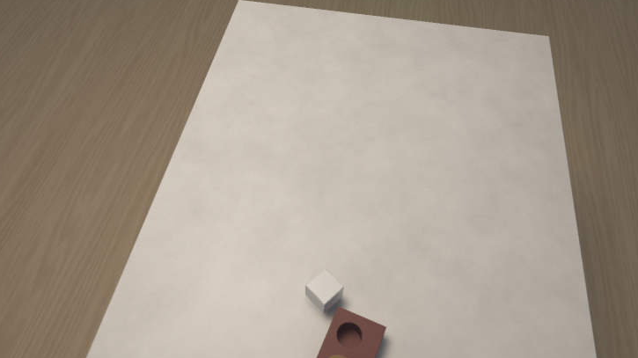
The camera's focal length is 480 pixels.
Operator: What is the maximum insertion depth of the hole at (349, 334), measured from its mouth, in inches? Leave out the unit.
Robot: 0.9
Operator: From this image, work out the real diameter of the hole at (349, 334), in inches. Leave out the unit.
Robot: 1.2
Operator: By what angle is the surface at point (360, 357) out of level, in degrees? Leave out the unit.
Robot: 0
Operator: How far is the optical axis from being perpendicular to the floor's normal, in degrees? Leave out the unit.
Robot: 56
